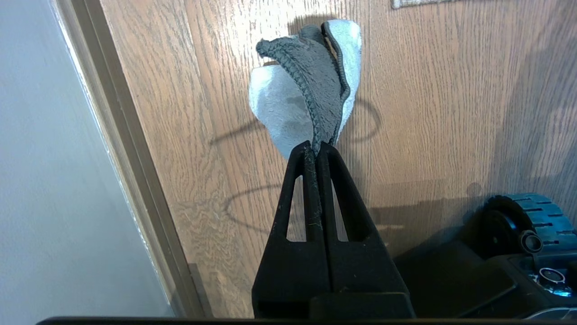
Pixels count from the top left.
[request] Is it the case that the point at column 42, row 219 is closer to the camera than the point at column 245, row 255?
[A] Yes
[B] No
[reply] [A]
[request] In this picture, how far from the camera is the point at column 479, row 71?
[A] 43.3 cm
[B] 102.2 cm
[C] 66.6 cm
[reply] [A]
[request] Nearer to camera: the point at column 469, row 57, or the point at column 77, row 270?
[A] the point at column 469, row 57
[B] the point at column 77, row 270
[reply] [B]
